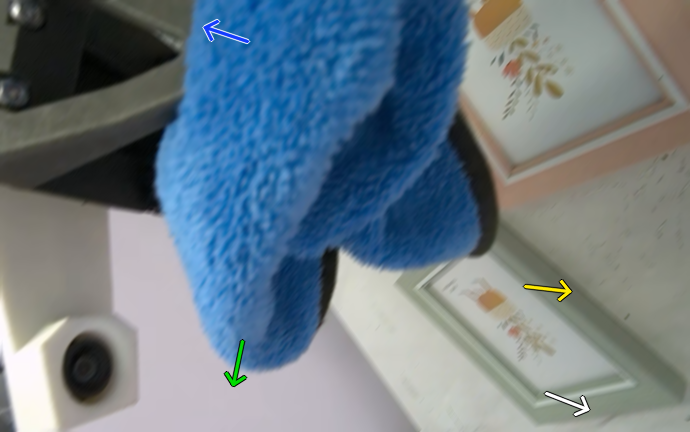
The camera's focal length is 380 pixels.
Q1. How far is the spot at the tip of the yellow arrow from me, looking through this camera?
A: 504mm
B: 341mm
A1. B: 341mm

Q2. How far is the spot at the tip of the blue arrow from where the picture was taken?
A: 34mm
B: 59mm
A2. B: 59mm

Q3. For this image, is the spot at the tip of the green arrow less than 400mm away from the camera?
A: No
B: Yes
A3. A: No

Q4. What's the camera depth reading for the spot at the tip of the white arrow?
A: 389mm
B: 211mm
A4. A: 389mm

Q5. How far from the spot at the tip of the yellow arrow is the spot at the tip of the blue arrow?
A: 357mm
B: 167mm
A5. A: 357mm

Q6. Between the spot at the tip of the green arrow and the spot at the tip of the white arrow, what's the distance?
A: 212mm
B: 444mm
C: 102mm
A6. B: 444mm

